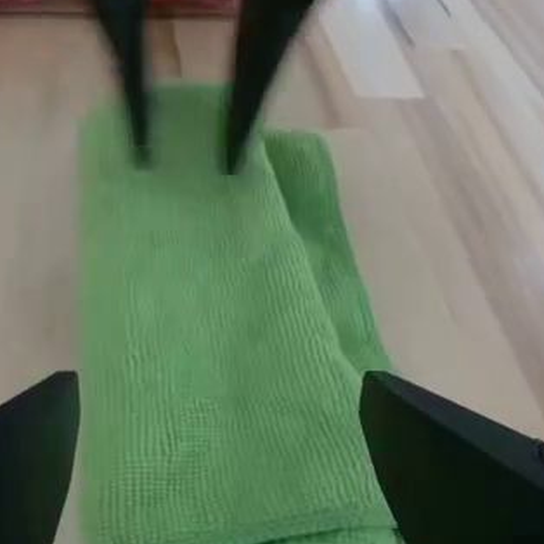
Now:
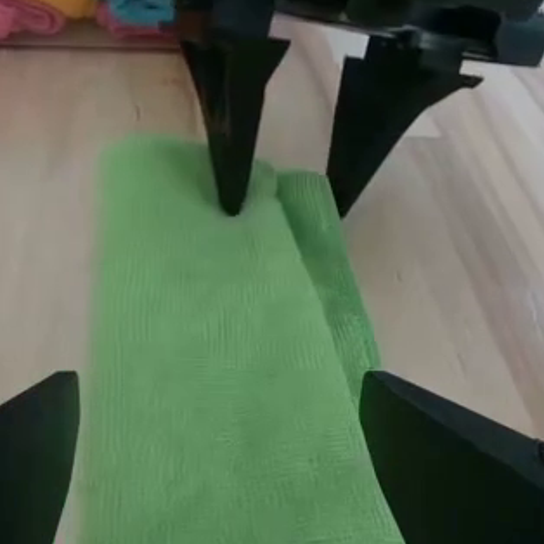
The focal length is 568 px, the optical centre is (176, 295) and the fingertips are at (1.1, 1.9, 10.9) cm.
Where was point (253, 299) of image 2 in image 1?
[241, 263]
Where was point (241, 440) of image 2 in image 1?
[230, 402]
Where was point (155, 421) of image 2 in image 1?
[146, 387]
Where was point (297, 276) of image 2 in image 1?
[289, 233]
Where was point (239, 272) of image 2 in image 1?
[229, 237]
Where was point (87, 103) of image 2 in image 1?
[72, 68]
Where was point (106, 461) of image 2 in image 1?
[104, 423]
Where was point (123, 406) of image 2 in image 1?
[119, 370]
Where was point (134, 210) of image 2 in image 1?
[124, 175]
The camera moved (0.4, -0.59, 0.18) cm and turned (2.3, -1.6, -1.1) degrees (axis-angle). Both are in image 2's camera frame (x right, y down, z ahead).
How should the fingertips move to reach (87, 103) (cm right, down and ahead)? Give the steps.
In image 1: (72, 68)
Lens distortion: small
Without the rotation = (72, 68) rotated by (-2.3, 1.6, 1.1) degrees = (94, 93)
Shift in y = 93 - 103 = -10 px
Pixels from centre = 93 - 295 = -202 px
Depth = (focal length * move down - pixels from centre * move ahead) / shift = (568 * (-0.59) - (-202) * 0.18) / (-10) = (-335.12 - (-36.36)) / (-10) = -298.76 / (-10) = 29.9 cm
Right of the camera = (x - centre x) * depth / focal length = (87 - 176) * 29.9 / 568 = -4.7 cm
Down from the camera = (y - centre y) * depth / focal length = (103 - 295) * 29.9 / 568 = -10.1 cm
Offset = (right, down, depth) - fingertips = (-4.7, -10.1, 29.9) - (1.1, 1.9, 10.9) = (-5.8, -12.0, 19.0) cm
Would the fingertips close on that exact spot? no
